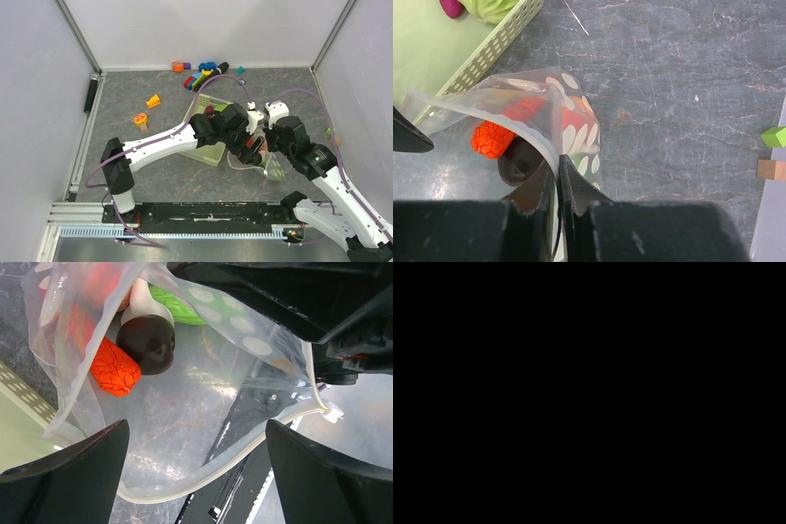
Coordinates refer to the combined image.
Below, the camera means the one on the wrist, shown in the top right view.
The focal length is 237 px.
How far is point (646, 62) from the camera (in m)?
0.372
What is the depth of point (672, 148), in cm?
36.8
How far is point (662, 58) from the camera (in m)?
0.375
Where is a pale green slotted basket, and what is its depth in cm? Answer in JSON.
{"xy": [493, 49], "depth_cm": 29.7}
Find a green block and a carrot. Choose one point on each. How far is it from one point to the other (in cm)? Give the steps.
Green block: pixel (776, 136), depth ≈ 36.0 cm
Carrot: pixel (490, 139), depth ≈ 24.9 cm
Offset in the image plane ≈ 40.8 cm
Depth offset = 36.0 - 24.9 = 11.1 cm
Straight-line distance = sqrt(offset in the image plane^2 + depth offset^2) = sqrt(40.8^2 + 11.1^2) = 42.3 cm
